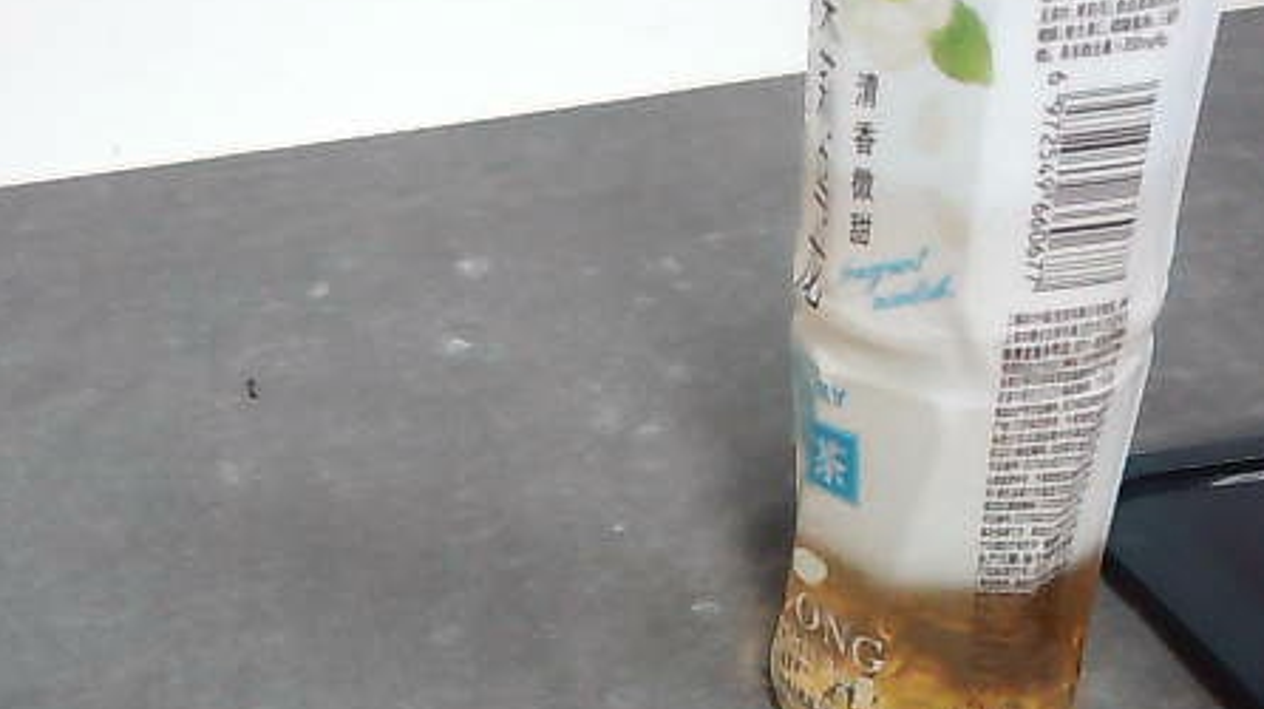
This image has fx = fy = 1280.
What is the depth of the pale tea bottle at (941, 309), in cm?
20.5
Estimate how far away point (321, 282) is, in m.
0.54
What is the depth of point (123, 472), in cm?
42.1
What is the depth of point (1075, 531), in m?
0.22
